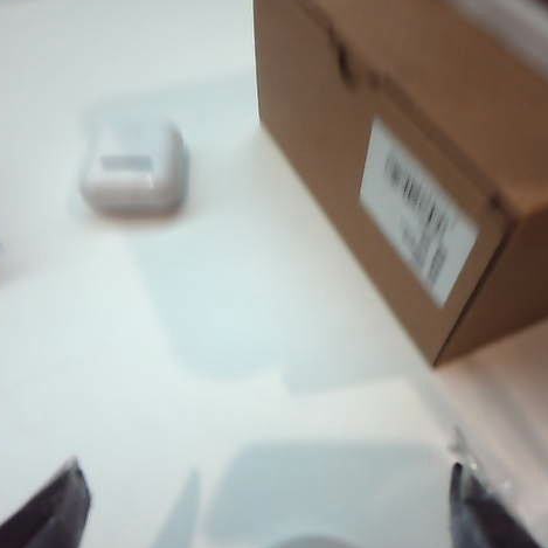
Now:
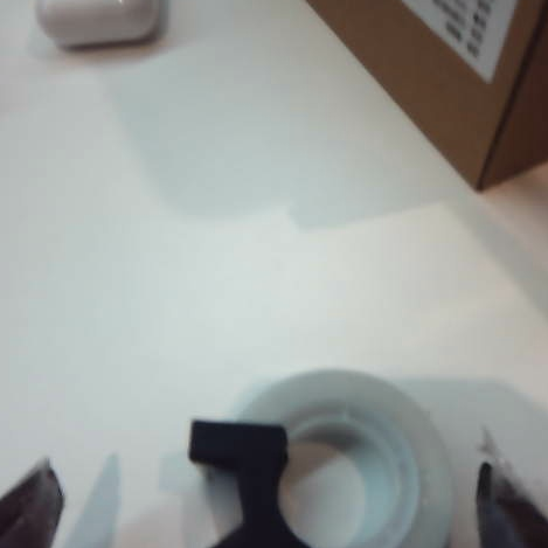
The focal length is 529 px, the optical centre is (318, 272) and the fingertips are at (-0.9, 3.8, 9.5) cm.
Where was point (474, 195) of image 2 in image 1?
[430, 372]
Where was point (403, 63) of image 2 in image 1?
[378, 262]
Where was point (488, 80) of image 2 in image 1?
[442, 305]
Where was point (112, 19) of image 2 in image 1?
[144, 198]
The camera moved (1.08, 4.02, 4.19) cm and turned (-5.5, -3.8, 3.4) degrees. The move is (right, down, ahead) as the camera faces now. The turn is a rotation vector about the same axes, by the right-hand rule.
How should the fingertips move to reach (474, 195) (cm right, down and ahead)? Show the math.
In image 1: (430, 372)
Lens distortion: small
Corrected for the turn = (430, 372) rotated by (5.5, 3.8, -3.4) degrees = (470, 314)
Parallax in y = 314 - 195 = 119 px
Pixels from centre = 314 - 272 = 42 px
Depth = (focal length * move down - pixels from centre * move ahead) / parallax = (529 * 4.02 - 42 * 4.19) / 119 = (2126.58 - 175.98) / 119 = 1950.6 / 119 = 16.4 cm
Right of the camera = (x - centre x) * depth / focal length = (474 - 318) * 16.4 / 529 = 4.8 cm
Down from the camera = (y - centre y) * depth / focal length = (195 - 272) * 16.4 / 529 = -2.4 cm
Offset = (right, down, depth) - fingertips = (4.8, -2.4, 16.4) - (-0.9, 3.8, 9.5) = (5.7, -6.2, 6.9) cm
Between the fingers? no
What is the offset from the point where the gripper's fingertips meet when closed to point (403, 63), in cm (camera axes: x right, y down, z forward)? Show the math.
In image 1: (378, 262)
Lens distortion: small
Corrected for the turn = (378, 262) rotated by (5.5, 3.8, -3.4) degrees = (412, 206)
Parallax in y = 206 - 63 = 143 px
Pixels from centre = 206 - 272 = -66 px
Depth = (focal length * move down - pixels from centre * move ahead) / parallax = (529 * 4.02 - (-66) * 4.19) / 143 = (2126.58 - (-276.54)) / 143 = 2403.12 / 143 = 16.8 cm
Right of the camera = (x - centre x) * depth / focal length = (403 - 318) * 16.8 / 529 = 2.7 cm
Down from the camera = (y - centre y) * depth / focal length = (63 - 272) * 16.8 / 529 = -6.6 cm
Offset = (right, down, depth) - fingertips = (2.7, -6.6, 16.8) - (-0.9, 3.8, 9.5) = (3.6, -10.4, 7.3) cm
Between the fingers? no
